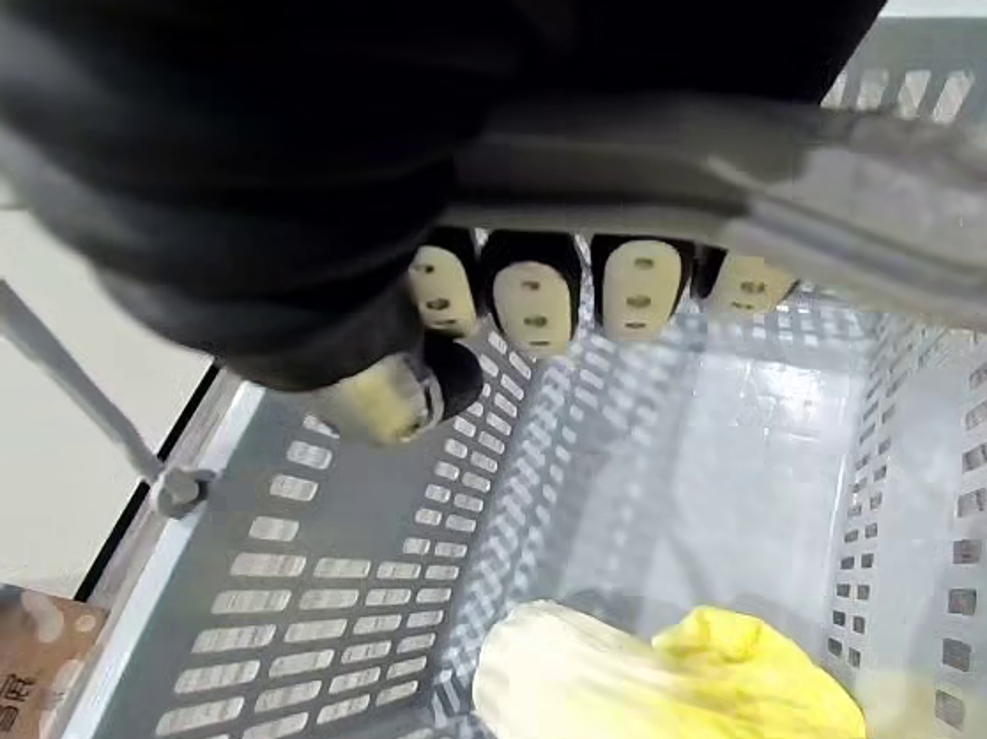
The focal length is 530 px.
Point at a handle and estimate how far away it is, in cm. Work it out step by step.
Location: (832, 198)
Edge pixels: (788, 271), (809, 106)
Apparent size = √((809 − 788)² + (271 − 106)²) = 166 px
Real size ≈ 1.9 cm
Depth = focal length × real size / apparent size = 530 × 1.9 / 166 = 6.1 cm
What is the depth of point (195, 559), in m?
0.188
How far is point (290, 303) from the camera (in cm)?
6.4
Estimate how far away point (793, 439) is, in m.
0.330
